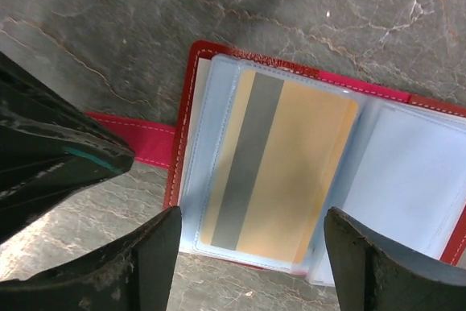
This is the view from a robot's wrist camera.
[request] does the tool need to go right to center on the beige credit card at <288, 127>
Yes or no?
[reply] Yes.
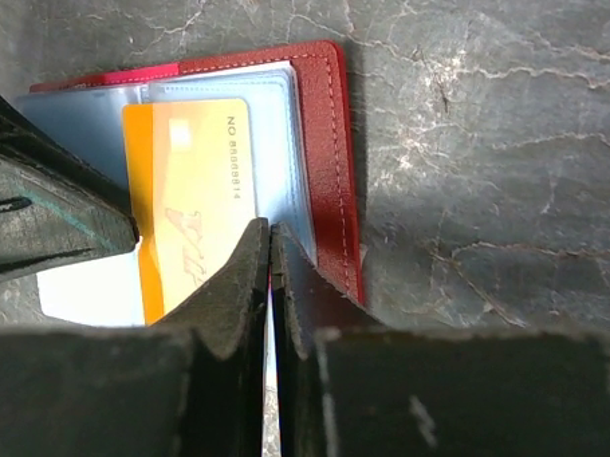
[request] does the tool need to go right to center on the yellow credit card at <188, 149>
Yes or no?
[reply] No.
